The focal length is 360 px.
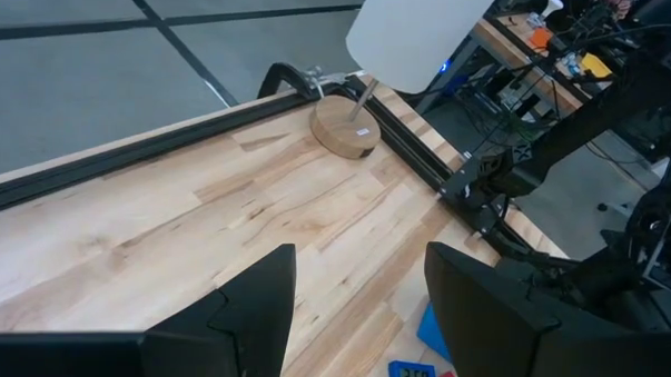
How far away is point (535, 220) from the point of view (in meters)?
2.577

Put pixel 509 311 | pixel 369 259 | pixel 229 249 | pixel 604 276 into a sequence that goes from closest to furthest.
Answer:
pixel 509 311
pixel 604 276
pixel 229 249
pixel 369 259

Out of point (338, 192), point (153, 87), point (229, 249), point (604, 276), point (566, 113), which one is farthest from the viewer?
point (153, 87)

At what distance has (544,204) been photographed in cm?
278.6

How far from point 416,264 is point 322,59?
238.7 centimetres

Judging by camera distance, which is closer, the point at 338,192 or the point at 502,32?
the point at 338,192

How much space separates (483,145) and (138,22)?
2.299 m

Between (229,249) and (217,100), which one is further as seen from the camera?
(217,100)

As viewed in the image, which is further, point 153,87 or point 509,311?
point 153,87

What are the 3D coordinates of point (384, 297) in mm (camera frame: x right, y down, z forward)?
(72, 161, 531)

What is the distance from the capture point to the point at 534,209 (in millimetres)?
2676

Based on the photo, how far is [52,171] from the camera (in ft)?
1.361

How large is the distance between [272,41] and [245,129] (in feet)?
7.160

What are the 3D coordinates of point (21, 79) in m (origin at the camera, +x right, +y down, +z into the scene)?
(-1.314, -0.456, 1.493)

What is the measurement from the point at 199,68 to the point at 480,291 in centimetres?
223.4

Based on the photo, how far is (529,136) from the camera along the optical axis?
263.6 centimetres

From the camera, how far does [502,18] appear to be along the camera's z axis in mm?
2011

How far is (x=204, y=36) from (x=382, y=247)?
215.7cm

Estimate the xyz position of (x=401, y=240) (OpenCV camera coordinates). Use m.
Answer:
(0.112, 0.090, 0.618)

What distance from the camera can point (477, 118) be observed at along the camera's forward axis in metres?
2.678

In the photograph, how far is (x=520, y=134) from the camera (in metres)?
2.648

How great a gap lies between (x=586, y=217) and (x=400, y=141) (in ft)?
9.713

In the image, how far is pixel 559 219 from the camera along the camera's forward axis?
2745 mm
